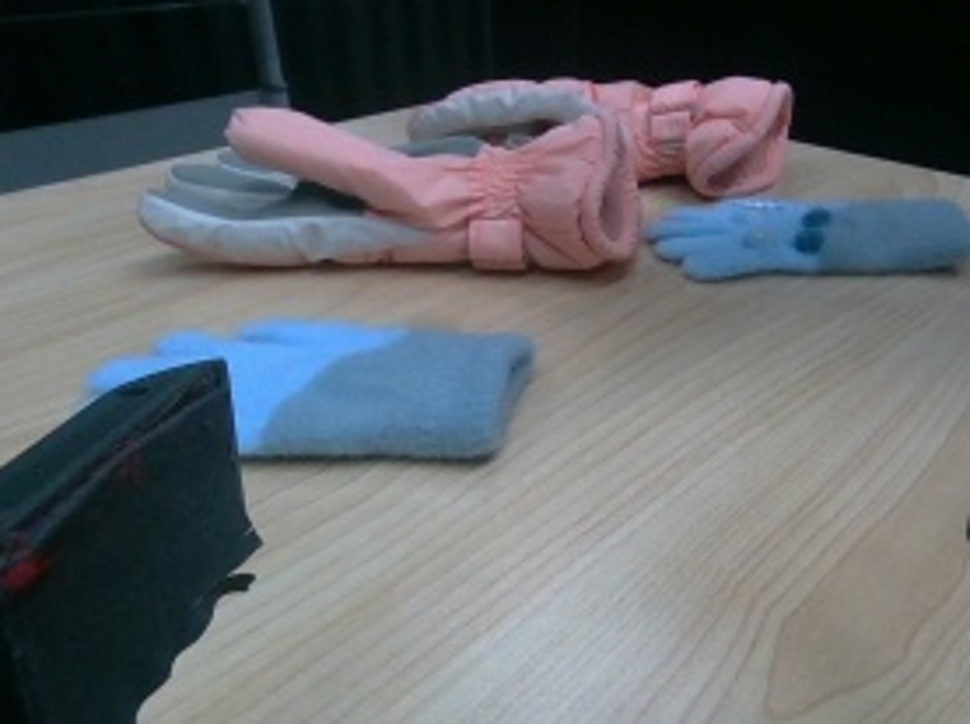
Query: What's the end-to-end length of the glove located at column 740, row 236?
(a) 8.5 centimeters
(b) 12.9 centimeters
Result: (b) 12.9 centimeters
Query: camera to the glove located at column 740, row 236 distance pls
(a) 23.2 centimeters
(b) 33.1 centimeters
Result: (b) 33.1 centimeters
